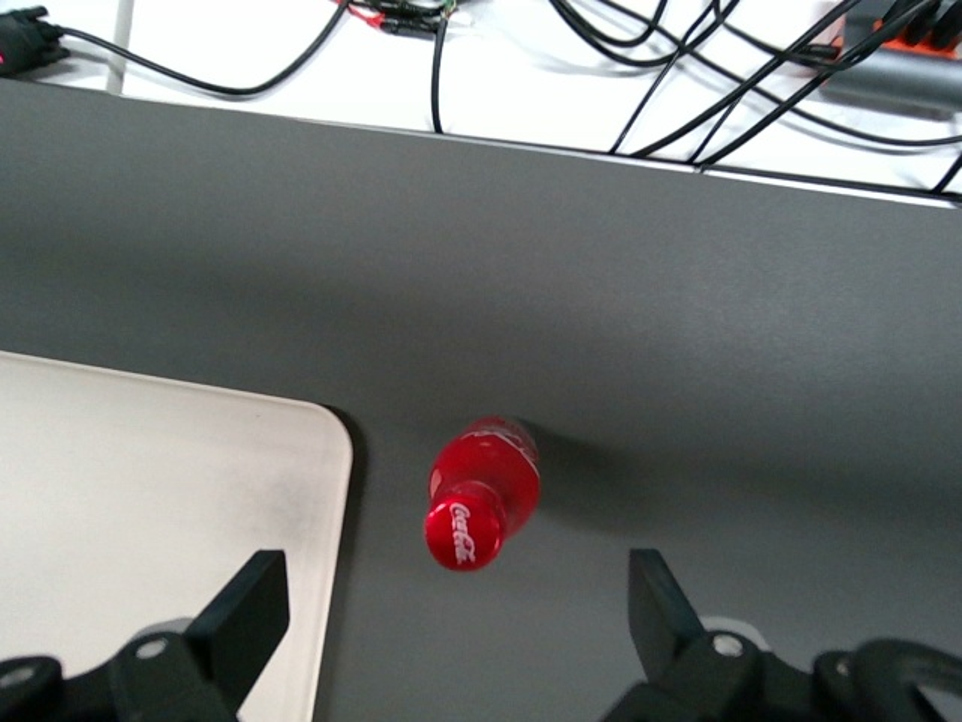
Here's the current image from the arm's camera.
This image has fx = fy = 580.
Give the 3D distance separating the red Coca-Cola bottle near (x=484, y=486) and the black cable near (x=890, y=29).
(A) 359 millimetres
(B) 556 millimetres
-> A
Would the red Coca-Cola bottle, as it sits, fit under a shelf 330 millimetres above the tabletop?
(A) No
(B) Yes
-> B
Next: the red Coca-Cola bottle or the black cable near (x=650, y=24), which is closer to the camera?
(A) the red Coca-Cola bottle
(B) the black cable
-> A
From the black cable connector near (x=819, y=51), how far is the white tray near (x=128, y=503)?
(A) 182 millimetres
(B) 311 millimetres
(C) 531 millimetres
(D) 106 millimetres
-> C
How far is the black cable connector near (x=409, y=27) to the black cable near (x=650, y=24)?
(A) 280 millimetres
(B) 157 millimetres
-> B
